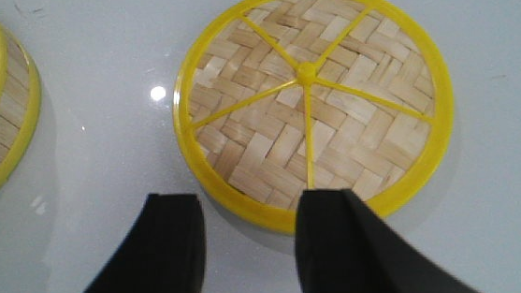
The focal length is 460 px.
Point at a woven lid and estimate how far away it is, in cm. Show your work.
Pixel: (312, 87)
Endpoints: (176, 129), (448, 80)
Size in pixels = sqrt((448 - 176)^2 + (129 - 80)^2) = 276 px
Real size: about 21.5 cm
Distance from the camera = focal length * real size / size in pixels = 460 * 21.5 / 276 = 35.8 cm
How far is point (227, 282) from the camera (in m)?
0.328
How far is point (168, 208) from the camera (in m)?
0.097
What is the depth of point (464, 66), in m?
0.385
